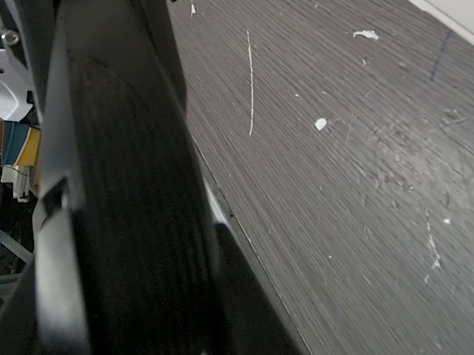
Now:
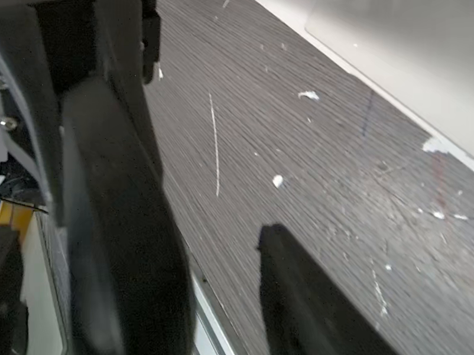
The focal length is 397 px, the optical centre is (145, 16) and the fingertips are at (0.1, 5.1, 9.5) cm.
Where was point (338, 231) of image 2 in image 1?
[389, 179]
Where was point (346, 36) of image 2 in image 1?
out of view
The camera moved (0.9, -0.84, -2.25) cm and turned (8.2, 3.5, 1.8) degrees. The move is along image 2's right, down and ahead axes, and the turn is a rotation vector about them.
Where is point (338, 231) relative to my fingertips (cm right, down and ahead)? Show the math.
In image 1: (389, 179)
Lens distortion: small
With the camera's turn undone = (389, 179) rotated by (-8.2, -3.5, -1.8) degrees = (378, 235)
Shift in x = 378 − 338 = 40 px
Pixels from centre = 378 − 145 = 233 px
Depth = (focal length × move right − pixels from centre × move ahead) ÷ shift = (397 × 0.9 − 233 × (-2.25)) ÷ 40 = (357.3 − (-524.25)) ÷ 40 = 881.55 ÷ 40 = 22.0 cm
Right of the camera ≈ 10.8 cm
Down from the camera ≈ 11.2 cm
From the fingertips = (right, down, depth) − fingertips = (10.8, 11.2, 22.0) − (0.1, 5.1, 9.5) = (10.7, 6.1, 12.5) cm
Would closing now pinch that exact spot? no
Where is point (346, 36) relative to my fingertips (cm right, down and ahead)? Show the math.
In image 1: out of view, so can't triangulate
Depth ≈ 22.7 cm
Right of the camera = (x − centre x) × depth ÷ focal length = (346 − 145) × 22.7 ÷ 397 = 11.5 cm
Down from the camera = (y − centre y) × depth ÷ focal length = (36 − 16) × 22.7 ÷ 397 = 1.1 cm
From the fingertips = (right, down, depth) − fingertips = (11.5, 1.1, 22.7) − (0.1, 5.1, 9.5) = (11.4, -4.0, 13.2) cm
Would closing now pinch that exact spot? no
